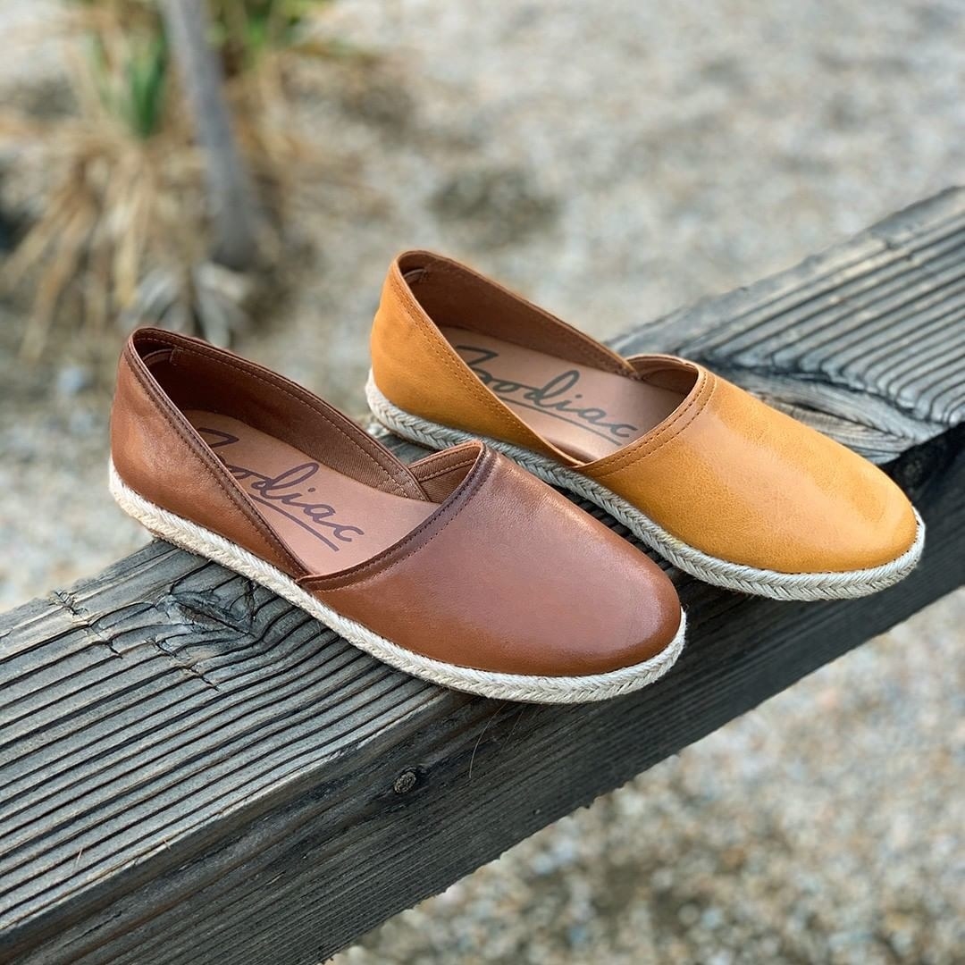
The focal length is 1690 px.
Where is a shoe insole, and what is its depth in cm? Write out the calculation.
Location: (310, 498)
Endpoints: (184, 413), (390, 544)
Size in the image = sqrt((390 - 184)^2 + (544 - 413)^2) = 244 px
Real size: about 10.0 cm
Distance from the camera = focal length * real size / size in the image = 1690 * 10.0 / 244 = 69.3 cm
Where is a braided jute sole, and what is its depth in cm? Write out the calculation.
Location: (384, 647)
Endpoints: (110, 489), (627, 692)
Size in the image = sqrt((627 - 110)^2 + (692 - 489)^2) = 555 px
Real size: about 19.6 cm
Distance from the camera = focal length * real size / size in the image = 1690 * 19.6 / 555 = 59.7 cm
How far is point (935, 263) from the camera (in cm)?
77.5
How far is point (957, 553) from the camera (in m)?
0.727
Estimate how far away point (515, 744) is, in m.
0.606
